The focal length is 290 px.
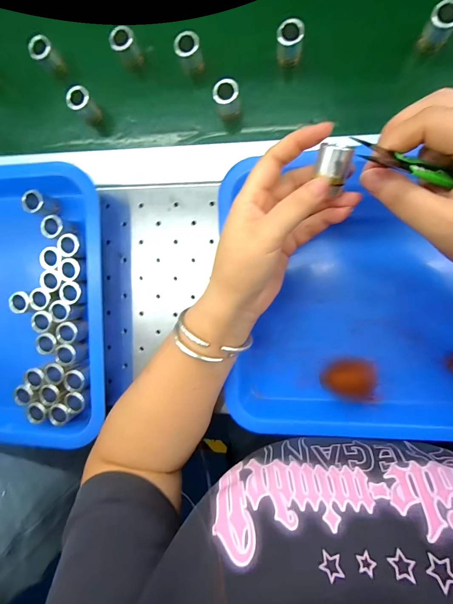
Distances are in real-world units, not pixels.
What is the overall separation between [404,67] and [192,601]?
0.484 meters

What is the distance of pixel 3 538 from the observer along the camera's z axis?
0.307 metres

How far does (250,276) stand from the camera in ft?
0.664

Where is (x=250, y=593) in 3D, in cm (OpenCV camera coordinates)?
(1.4, 16.8, 16.9)

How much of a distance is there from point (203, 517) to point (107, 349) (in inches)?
7.66

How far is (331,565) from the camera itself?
0.600 ft

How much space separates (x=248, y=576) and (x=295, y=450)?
3.84 inches

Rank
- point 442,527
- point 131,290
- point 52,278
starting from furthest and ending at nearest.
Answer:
1. point 131,290
2. point 52,278
3. point 442,527

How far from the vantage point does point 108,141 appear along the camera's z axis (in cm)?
32.9

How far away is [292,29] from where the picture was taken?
26.7 cm

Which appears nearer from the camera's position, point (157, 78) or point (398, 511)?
point (398, 511)

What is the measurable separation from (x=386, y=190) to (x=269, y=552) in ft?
0.781

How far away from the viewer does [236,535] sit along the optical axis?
19.4cm

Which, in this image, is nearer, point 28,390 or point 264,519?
point 264,519

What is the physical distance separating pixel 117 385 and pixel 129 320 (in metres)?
0.077

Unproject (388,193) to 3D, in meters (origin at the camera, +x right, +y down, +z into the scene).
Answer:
(0.097, -0.065, 0.176)

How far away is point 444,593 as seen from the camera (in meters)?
0.164

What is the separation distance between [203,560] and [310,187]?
0.814ft

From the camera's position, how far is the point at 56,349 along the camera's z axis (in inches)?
12.14

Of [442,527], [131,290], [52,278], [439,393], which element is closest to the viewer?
[442,527]

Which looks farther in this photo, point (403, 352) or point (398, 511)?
point (403, 352)

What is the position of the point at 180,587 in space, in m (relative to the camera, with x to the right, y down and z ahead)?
(-0.027, 0.165, 0.169)

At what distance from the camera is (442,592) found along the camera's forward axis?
164 mm
